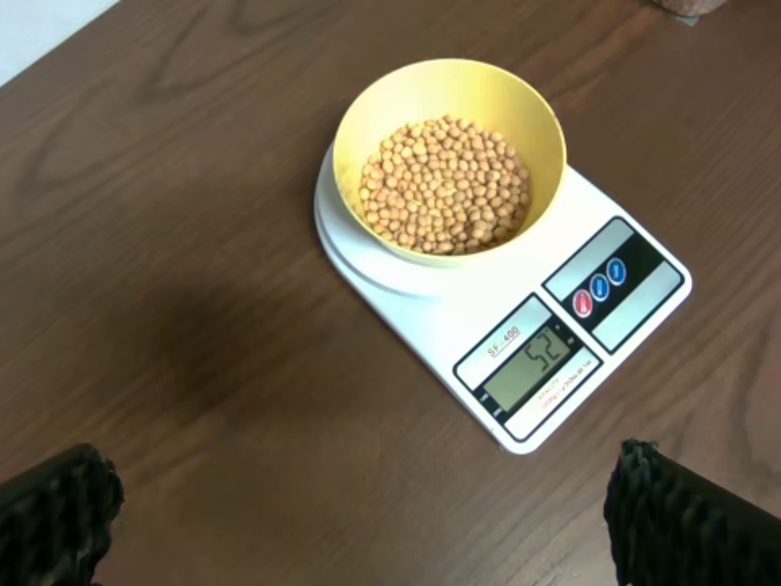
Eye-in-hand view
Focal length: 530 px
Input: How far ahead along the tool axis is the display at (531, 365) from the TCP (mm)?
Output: 178mm
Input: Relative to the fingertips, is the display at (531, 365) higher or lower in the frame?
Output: higher
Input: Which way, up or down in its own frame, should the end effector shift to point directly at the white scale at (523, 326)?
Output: down
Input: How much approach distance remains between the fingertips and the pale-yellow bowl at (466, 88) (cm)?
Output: 25.3cm
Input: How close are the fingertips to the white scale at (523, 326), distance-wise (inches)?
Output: 8.9in
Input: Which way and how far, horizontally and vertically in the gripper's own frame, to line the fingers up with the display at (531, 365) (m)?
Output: right by 0.093m, then down by 0.094m
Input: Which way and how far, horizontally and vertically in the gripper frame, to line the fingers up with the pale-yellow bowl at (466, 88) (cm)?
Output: right by 5.7cm, then up by 4.5cm
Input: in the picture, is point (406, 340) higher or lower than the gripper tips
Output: higher
